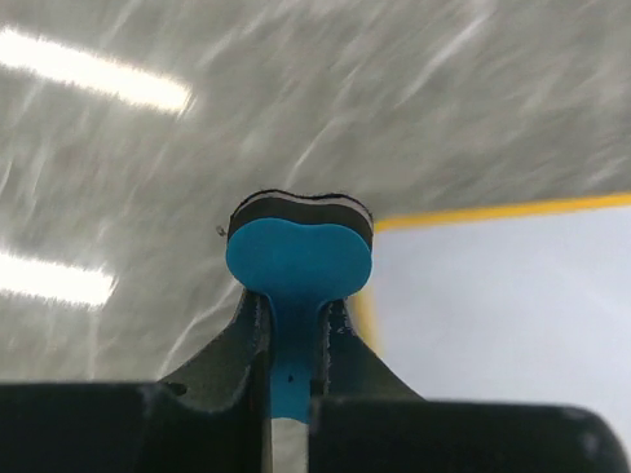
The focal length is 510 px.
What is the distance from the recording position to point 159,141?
0.284 metres

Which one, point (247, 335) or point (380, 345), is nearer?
point (247, 335)

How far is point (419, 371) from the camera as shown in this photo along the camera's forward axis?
1.171ft

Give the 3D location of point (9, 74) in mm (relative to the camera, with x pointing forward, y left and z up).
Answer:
(260, 157, 83)

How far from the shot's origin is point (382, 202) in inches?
12.82

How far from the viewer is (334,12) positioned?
298mm

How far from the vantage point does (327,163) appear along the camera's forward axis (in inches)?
12.28

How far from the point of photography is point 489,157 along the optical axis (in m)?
0.341

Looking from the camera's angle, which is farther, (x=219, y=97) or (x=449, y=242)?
(x=449, y=242)

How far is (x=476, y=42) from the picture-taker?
1.065 feet

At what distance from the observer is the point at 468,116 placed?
0.332 meters

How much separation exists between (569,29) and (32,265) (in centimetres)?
37.1

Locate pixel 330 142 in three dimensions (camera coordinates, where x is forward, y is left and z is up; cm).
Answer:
(31.0, -0.9, 5.7)

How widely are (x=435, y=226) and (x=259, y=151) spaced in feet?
0.420

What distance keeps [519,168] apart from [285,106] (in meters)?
0.170

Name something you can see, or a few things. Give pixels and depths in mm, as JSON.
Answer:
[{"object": "blue eraser", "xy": [299, 246], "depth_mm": 121}]

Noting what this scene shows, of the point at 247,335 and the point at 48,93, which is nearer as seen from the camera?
the point at 247,335

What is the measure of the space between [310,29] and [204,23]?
0.199 ft
